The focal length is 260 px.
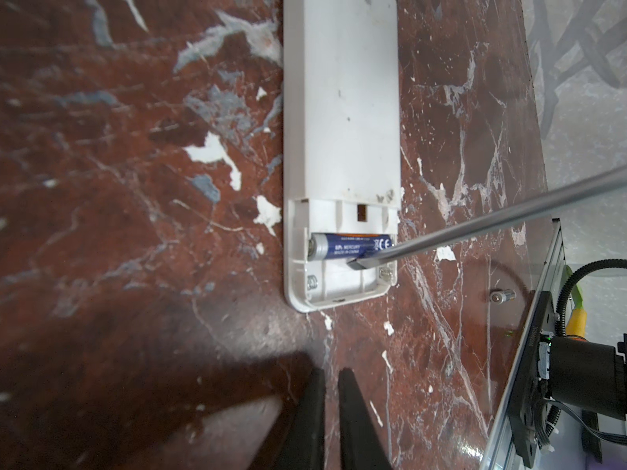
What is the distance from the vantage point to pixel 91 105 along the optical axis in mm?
64

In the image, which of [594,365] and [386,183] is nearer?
[386,183]

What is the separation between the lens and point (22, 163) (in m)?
0.057

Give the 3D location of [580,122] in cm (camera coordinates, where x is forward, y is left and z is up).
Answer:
(40.3, -44.2, 17.4)

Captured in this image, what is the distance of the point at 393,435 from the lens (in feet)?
0.412

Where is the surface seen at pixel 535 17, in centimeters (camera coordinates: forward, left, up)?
(39.8, -36.0, 32.9)

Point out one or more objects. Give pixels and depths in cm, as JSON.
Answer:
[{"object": "silvery battery", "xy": [502, 296], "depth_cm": 23.5}, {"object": "screwdriver", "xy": [486, 227], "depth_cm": 6.7}, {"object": "white remote", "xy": [339, 122], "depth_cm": 9.0}, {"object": "blue battery", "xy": [350, 246], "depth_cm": 9.2}]

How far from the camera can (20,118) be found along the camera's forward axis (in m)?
0.057

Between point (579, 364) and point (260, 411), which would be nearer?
point (260, 411)

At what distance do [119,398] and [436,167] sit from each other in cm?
18.1

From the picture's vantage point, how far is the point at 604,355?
23.5 cm

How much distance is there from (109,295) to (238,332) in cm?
3.3

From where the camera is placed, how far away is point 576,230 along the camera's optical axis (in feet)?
1.496

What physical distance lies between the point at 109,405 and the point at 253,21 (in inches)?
4.34

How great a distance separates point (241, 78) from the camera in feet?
0.286

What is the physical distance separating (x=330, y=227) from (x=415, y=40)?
0.481 feet

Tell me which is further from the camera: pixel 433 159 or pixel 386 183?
pixel 433 159

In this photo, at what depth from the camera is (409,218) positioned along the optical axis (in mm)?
145
